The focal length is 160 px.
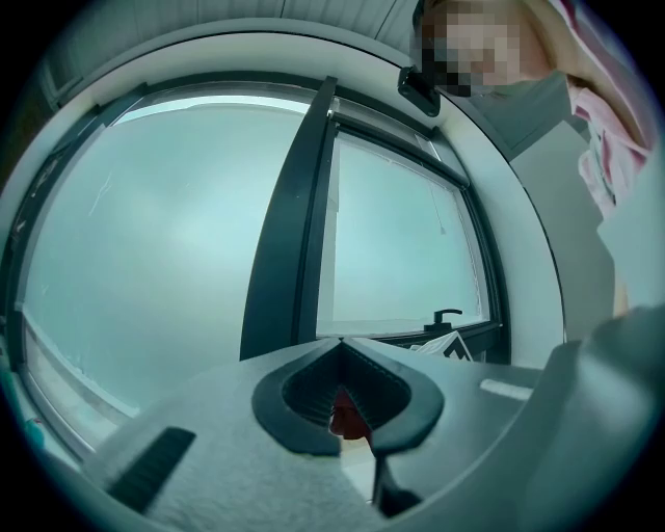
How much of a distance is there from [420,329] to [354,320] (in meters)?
0.220

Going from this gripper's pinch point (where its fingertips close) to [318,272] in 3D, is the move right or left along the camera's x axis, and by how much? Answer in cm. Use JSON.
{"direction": "left", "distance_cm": 4.1}

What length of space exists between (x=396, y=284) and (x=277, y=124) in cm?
75.8

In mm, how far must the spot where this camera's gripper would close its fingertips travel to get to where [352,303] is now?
290

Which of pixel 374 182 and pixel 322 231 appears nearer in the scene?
pixel 322 231

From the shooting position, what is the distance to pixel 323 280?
0.388m

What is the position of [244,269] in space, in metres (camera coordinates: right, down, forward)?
(-0.205, 0.012, 0.326)

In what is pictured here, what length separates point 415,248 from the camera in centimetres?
51.9

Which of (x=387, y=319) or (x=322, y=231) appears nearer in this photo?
(x=322, y=231)

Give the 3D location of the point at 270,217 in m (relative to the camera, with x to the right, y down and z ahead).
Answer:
(-0.119, -0.086, 0.272)

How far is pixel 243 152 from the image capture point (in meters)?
0.411

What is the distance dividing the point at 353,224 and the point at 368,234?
53mm

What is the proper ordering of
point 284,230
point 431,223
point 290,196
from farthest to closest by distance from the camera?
point 431,223 > point 290,196 > point 284,230

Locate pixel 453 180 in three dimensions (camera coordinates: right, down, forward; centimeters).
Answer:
(63.8, -45.5, 67.2)

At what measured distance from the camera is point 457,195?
73.7 cm

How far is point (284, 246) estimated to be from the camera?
265 mm

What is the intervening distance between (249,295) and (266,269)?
4.9 cm

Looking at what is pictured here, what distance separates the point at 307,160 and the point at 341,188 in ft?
0.579

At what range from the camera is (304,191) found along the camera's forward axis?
312 millimetres

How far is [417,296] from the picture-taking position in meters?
0.463

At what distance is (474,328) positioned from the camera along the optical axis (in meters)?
0.429

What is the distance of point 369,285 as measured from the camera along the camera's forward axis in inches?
16.64

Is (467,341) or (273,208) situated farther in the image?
(467,341)

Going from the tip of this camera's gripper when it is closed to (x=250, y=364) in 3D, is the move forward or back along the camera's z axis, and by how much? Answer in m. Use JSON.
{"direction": "back", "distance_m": 0.041}

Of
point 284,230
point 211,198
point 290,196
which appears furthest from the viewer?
point 211,198

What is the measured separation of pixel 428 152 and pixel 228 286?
145.5cm

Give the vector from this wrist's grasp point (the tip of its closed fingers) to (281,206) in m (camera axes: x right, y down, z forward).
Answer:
(-0.113, -0.166, 0.175)
